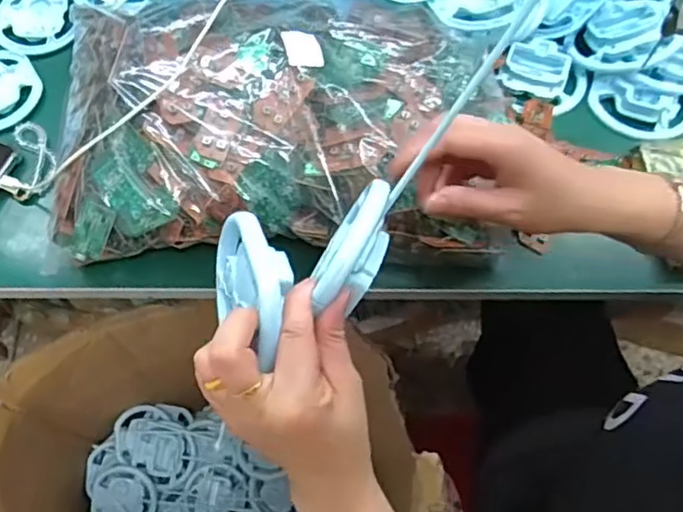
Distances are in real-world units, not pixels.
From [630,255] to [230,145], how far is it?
347mm

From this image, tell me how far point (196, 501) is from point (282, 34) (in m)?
0.75

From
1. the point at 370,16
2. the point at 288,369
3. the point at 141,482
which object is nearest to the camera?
the point at 288,369

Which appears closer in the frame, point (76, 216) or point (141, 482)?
point (76, 216)

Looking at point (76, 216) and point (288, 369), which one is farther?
point (76, 216)

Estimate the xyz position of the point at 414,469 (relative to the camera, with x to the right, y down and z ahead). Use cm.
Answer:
(7.7, 23.1, 66.6)

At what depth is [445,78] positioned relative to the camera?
55.6 centimetres

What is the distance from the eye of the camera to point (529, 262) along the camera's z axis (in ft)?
1.87

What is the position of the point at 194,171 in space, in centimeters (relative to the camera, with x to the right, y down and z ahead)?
(-12.2, -7.0, 48.5)

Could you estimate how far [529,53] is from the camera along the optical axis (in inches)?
25.52

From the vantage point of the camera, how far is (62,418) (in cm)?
77.8

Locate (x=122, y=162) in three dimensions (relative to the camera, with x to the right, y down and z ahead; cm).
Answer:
(-18.3, -7.8, 48.3)

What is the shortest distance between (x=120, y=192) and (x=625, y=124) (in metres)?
0.49

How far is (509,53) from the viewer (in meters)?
0.65

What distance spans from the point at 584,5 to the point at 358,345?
1.402 feet

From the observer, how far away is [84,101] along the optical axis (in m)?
0.51

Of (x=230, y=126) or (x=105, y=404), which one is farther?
(x=105, y=404)

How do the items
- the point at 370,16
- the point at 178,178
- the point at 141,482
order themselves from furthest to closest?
the point at 141,482, the point at 370,16, the point at 178,178

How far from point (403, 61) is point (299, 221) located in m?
0.18

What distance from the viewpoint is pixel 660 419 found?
13.65 inches

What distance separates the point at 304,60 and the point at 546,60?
10.79 inches

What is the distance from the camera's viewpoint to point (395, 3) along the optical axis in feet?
2.04

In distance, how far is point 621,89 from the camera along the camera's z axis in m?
0.64
